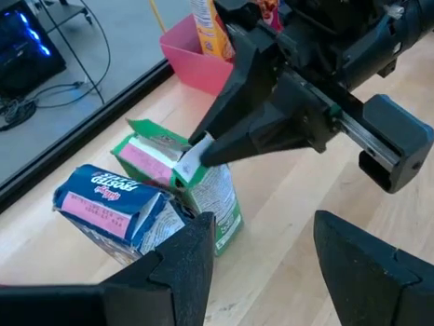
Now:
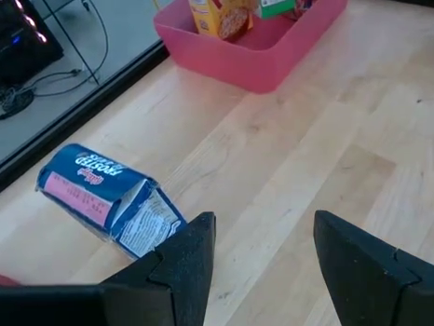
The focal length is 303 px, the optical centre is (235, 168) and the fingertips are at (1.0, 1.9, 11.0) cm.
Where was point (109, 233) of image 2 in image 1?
[130, 244]
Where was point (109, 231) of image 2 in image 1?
[130, 243]
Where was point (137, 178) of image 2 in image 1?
[152, 192]
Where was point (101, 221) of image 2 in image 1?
[122, 233]
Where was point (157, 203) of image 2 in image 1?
[170, 214]
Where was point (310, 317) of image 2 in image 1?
out of view
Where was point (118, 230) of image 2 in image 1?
[138, 241]
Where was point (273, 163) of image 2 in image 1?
[275, 179]
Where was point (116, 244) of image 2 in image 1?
[137, 254]
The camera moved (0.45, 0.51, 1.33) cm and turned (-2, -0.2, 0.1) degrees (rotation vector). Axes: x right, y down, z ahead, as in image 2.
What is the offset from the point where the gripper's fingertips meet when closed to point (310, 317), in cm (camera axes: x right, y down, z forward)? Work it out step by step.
Match in image 1: out of view, so can't triangulate
Estimated depth ≈ 22.5 cm
Right of the camera = (x − centre x) × depth ÷ focal length = (310 − 235) × 22.5 ÷ 303 = 5.6 cm
Down from the camera = (y − centre y) × depth ÷ focal length = (317 − 168) × 22.5 ÷ 303 = 11.1 cm
From the fingertips = (right, down, depth) − fingertips = (5.6, 11.1, 22.5) − (1.0, 1.9, 11.0) = (4.6, 9.2, 11.5) cm
Between the fingers? no
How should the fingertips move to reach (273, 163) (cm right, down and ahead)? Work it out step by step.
Match in image 1: (275, 179)
Lens distortion: small
Without the rotation = (275, 179) rotated by (2, 0.2, -0.1) degrees = (276, 168)
Parallax in y = 168 − 163 = 5 px, too small to triangulate
Estimated depth ≈ 31.2 cm
Right of the camera = (x − centre x) × depth ÷ focal length = (273 − 235) × 31.2 ÷ 303 = 3.9 cm
Down from the camera = (y − centre y) × depth ÷ focal length = (163 − 168) × 31.2 ÷ 303 = -0.5 cm
From the fingertips = (right, down, depth) − fingertips = (3.9, -0.5, 31.2) − (1.0, 1.9, 11.0) = (2.9, -2.4, 20.2) cm
Between the fingers? no
